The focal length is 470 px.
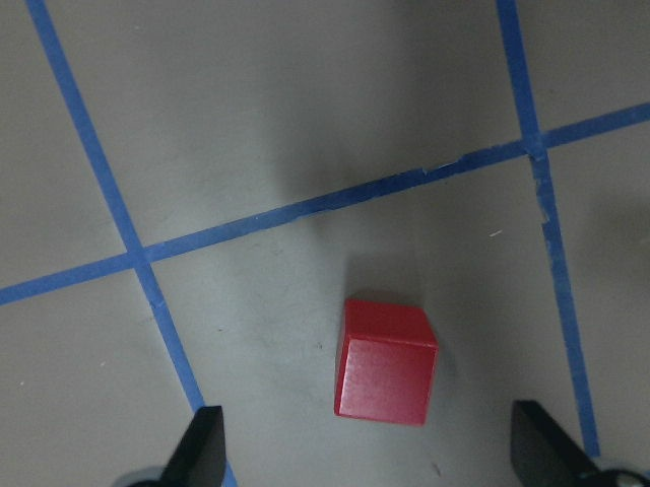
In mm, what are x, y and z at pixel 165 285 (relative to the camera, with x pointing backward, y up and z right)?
(-284, -24, -98)

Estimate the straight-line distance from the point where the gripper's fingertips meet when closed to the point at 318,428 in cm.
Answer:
16.1

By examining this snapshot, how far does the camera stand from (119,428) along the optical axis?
1.017 feet

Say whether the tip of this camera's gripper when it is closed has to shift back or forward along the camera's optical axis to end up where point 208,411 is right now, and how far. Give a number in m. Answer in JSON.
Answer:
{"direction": "back", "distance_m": 0.020}

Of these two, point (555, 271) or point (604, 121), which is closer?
point (604, 121)

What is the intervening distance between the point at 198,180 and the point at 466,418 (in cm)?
22.3

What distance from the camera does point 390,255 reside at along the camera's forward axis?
27.7 cm

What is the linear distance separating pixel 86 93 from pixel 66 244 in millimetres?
88

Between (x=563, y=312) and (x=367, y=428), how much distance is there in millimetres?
142

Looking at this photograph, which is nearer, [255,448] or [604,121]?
[604,121]

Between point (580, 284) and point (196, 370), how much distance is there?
0.788 ft

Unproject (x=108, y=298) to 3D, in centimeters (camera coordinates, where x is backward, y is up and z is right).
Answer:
(-28.6, -3.3, -13.3)

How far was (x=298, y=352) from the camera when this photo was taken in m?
0.294

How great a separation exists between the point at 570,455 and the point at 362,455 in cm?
22.2

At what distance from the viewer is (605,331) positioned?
28.6cm

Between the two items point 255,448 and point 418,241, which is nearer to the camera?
point 418,241

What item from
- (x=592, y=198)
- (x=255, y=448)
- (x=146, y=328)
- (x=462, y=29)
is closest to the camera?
(x=462, y=29)

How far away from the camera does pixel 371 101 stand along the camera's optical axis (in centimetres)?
25.4

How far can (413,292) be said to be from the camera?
28.2cm

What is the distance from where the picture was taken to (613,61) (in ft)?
0.812

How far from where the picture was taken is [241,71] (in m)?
0.252

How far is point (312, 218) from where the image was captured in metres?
0.272

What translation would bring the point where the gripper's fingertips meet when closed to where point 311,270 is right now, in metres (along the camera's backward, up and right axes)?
(-0.120, 0.043, -0.022)

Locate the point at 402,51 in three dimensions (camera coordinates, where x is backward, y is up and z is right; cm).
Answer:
(-24.8, 10.2, 3.9)

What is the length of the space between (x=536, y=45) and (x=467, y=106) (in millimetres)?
46

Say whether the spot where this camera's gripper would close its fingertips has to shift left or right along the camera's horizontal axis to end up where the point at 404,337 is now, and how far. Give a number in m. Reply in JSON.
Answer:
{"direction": "right", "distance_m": 0.027}

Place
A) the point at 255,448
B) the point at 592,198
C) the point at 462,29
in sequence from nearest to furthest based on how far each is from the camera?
the point at 462,29 < the point at 592,198 < the point at 255,448
